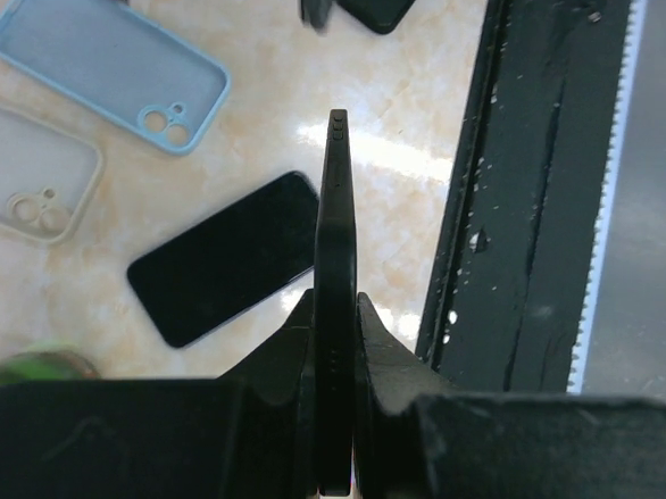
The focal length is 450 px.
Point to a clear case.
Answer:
(15, 179)

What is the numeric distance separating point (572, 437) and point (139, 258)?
1.032ft

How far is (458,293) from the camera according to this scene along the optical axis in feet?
1.165

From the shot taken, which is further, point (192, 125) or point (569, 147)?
point (569, 147)

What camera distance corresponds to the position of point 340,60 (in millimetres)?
349

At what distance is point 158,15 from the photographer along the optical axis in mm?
325

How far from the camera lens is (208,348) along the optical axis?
0.318 metres

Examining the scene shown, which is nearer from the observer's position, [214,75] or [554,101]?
[214,75]

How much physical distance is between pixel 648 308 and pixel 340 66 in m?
0.334

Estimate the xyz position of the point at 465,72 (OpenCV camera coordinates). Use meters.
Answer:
(0.111, -0.149, 0.370)

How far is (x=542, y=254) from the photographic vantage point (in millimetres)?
367

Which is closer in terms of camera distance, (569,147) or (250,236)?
(250,236)

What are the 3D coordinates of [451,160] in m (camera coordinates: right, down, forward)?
(0.097, -0.073, 0.363)

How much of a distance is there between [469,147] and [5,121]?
13.60 inches

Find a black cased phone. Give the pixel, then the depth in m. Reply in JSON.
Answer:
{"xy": [336, 234], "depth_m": 0.086}

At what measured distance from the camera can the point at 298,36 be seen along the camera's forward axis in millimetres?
344

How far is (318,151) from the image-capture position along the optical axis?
0.341 meters

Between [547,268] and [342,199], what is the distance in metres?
0.321

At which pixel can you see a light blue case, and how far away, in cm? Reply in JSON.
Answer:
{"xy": [111, 58], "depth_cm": 31.3}

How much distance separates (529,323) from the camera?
360mm
